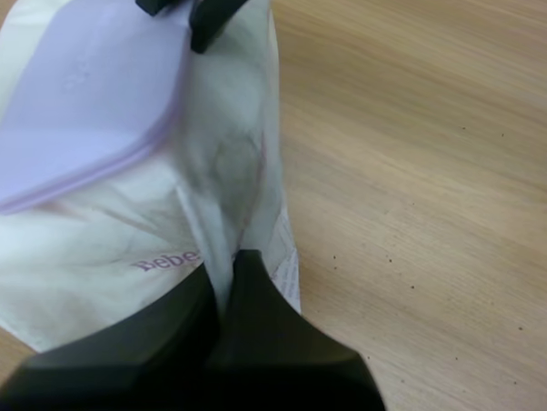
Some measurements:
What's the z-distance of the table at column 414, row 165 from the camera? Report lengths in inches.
7.9 inches from the camera.
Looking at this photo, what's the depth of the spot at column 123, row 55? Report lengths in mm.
106 millimeters.
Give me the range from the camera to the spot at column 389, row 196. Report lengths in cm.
Roughly 18.9 centimeters.
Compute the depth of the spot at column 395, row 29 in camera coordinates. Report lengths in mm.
Its depth is about 247 millimeters.
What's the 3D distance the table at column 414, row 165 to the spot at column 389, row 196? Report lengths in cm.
roughly 2.8 centimeters
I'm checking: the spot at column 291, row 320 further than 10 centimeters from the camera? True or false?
False.
